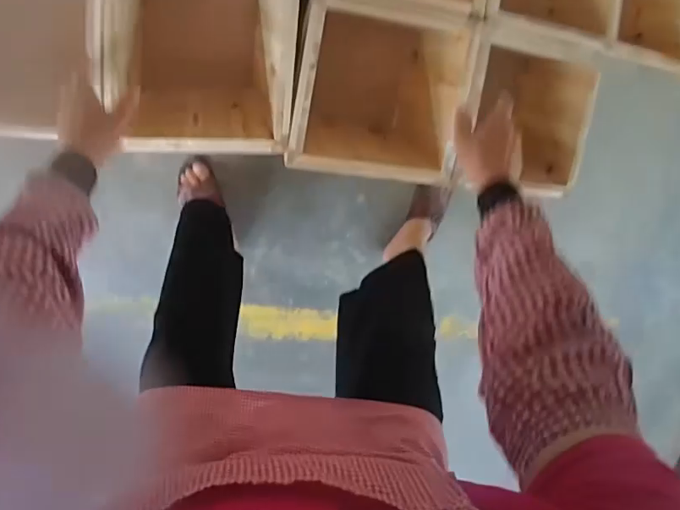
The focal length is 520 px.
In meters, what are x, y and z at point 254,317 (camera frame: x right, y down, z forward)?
(-0.207, 0.158, 1.272)

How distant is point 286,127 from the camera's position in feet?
2.181

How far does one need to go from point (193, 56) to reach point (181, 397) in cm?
51.4

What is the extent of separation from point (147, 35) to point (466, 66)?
49.5 cm

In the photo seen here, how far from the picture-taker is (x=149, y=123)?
66.2 cm

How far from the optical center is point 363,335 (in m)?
0.926

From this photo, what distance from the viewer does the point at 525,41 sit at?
26.36 inches

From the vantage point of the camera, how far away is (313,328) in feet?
4.196

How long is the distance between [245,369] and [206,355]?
1.934 ft

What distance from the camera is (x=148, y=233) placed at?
3.419 feet

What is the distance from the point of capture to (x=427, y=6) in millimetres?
639

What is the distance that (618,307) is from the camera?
1652 mm

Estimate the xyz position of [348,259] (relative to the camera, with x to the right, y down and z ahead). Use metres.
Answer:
(0.019, 0.012, 1.225)

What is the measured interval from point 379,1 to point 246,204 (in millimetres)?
573

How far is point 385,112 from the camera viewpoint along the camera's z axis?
2.937 ft

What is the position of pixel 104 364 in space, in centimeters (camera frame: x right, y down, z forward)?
(-52.6, 27.5, 110.1)

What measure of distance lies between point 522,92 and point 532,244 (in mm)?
584
